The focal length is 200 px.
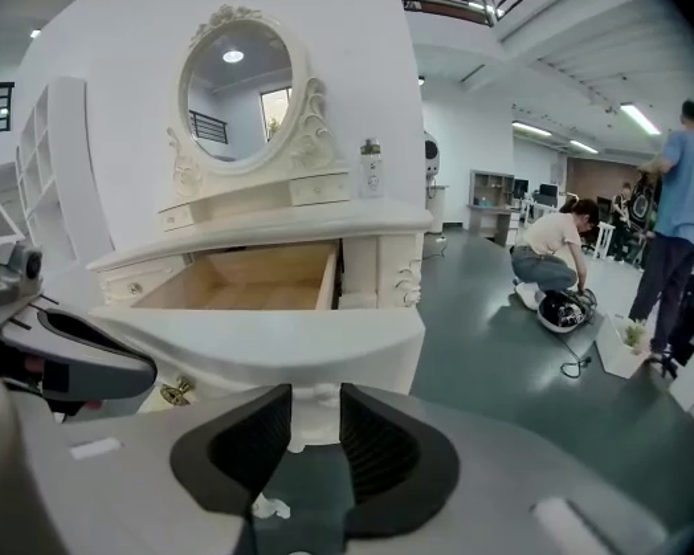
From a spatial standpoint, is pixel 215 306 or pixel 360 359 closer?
pixel 360 359

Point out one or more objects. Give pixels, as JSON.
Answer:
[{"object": "oval mirror", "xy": [233, 77]}]

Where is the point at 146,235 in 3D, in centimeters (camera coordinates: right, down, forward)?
(-99.1, -23.1, 70.4)

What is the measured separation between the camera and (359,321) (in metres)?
0.127

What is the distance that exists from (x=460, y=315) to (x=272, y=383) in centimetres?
145.1

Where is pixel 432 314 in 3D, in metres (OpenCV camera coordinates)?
(0.588, 0.248, 1.327)

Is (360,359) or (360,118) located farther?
(360,118)

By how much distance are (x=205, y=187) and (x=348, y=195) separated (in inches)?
22.16

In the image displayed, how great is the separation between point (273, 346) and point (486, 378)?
1.102 meters

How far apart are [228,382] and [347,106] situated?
783 mm

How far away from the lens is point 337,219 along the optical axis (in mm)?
298

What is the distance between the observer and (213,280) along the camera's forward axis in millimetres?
413

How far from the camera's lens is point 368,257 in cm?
37.3

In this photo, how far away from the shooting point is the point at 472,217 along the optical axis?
3220 millimetres

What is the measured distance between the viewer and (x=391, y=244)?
34.0 centimetres

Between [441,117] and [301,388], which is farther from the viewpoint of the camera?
[441,117]

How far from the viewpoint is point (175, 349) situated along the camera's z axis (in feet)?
0.336

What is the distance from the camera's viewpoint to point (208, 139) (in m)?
0.587
